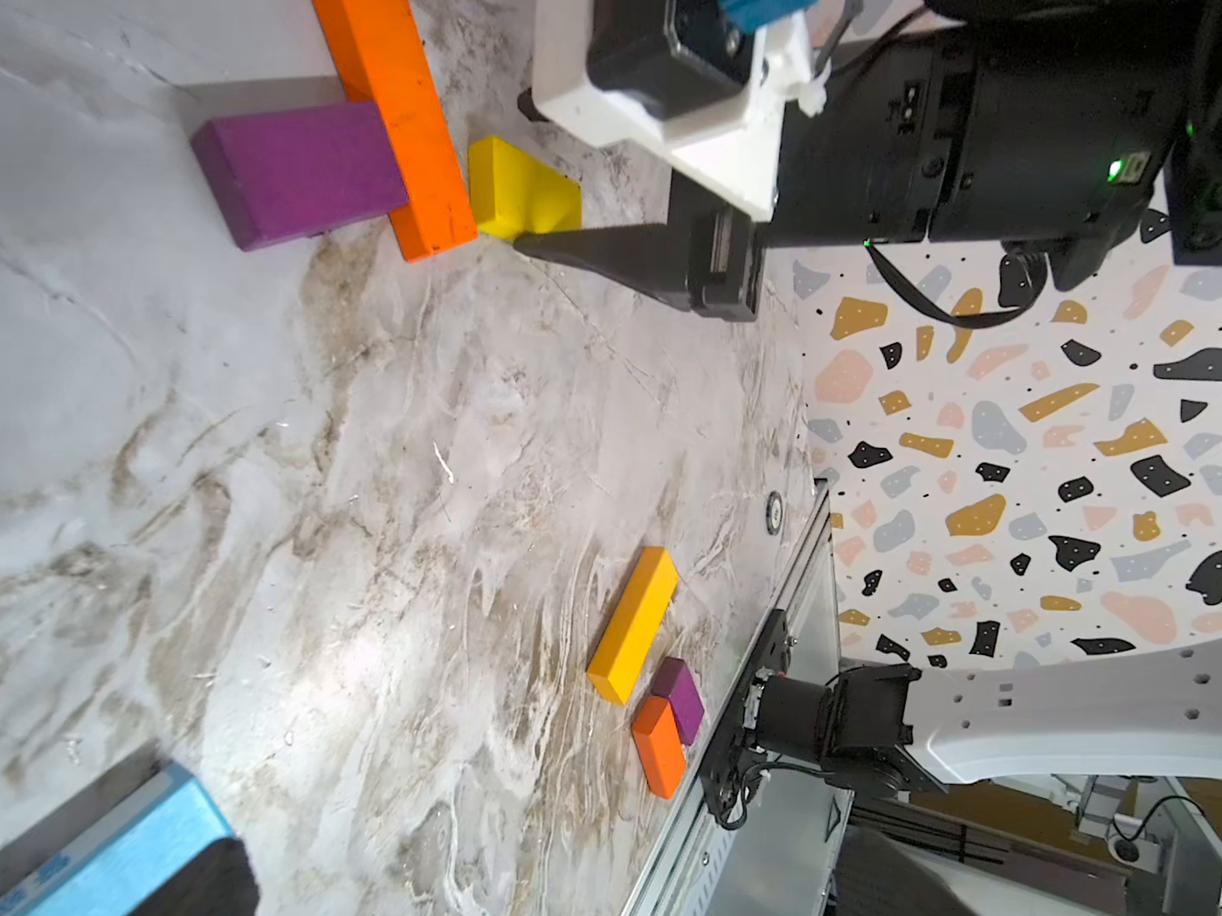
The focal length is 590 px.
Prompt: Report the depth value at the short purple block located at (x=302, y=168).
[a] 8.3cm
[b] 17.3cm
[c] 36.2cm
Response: [b]

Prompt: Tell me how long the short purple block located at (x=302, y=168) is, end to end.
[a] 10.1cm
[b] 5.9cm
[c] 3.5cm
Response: [b]

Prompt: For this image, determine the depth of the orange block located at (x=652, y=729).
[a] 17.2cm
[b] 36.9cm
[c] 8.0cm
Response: [b]

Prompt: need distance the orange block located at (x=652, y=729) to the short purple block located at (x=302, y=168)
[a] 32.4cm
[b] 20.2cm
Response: [a]

